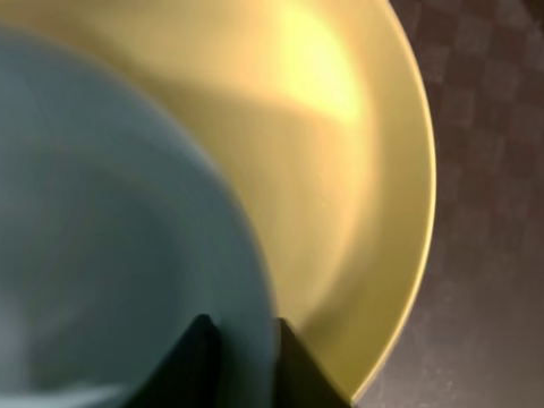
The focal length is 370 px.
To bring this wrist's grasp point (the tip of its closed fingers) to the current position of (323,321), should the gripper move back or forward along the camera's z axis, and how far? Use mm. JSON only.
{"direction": "forward", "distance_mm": 25}

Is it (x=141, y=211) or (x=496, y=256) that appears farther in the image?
(x=496, y=256)

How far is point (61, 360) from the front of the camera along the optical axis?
10.3cm

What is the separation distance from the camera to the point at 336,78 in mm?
118

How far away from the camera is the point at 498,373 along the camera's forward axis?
0.439 ft

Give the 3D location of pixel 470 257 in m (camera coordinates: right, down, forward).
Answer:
(0.069, 0.019, 0.133)

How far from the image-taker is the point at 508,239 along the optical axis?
0.13 meters

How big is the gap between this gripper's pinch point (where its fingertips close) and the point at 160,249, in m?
0.03

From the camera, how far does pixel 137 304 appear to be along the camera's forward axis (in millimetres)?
105

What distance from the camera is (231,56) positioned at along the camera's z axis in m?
0.12

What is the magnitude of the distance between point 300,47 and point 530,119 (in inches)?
3.39

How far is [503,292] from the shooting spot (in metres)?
0.13

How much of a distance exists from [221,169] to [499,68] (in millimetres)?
104

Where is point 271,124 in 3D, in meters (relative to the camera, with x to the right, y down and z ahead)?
(0.000, -0.026, 0.118)

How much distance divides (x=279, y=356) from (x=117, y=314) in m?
0.05

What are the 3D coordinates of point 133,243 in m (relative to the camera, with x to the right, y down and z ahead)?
(-0.041, 0.011, 0.105)

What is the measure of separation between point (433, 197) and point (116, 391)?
0.11 meters

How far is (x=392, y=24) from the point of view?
0.11 meters

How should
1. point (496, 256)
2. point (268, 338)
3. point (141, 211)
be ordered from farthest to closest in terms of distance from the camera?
point (496, 256) → point (141, 211) → point (268, 338)

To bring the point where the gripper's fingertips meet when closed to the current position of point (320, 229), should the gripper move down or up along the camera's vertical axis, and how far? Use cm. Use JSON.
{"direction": "up", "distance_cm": 2.6}

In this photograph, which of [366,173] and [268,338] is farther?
[366,173]

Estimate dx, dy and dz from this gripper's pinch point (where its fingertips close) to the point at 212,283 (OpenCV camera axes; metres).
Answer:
(-0.009, -0.011, 0.011)

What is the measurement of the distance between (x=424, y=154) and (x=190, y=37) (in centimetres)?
8.1

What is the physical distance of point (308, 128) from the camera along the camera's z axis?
119 millimetres

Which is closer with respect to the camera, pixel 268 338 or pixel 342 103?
pixel 268 338

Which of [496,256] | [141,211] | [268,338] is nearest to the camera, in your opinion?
[268,338]

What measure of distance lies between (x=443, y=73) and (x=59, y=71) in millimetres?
125
